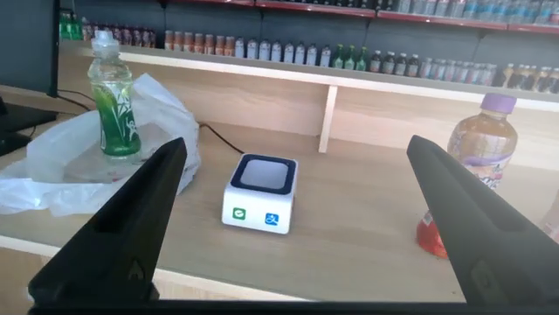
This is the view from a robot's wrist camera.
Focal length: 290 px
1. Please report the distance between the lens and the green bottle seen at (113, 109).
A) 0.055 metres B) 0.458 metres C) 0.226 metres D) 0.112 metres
B) 0.458 metres
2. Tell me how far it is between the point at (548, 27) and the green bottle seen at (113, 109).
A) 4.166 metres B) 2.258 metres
B) 2.258 metres
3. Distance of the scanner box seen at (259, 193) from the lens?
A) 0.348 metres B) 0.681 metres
A) 0.348 metres
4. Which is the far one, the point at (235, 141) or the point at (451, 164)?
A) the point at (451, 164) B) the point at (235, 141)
B) the point at (235, 141)
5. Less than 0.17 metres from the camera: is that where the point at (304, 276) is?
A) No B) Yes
A) No
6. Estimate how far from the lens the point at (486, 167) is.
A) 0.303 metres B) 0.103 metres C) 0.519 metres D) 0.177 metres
A) 0.303 metres
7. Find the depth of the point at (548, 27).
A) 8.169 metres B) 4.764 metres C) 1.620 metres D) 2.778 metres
C) 1.620 metres
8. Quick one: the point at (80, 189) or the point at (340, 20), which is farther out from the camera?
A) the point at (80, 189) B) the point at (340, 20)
B) the point at (340, 20)
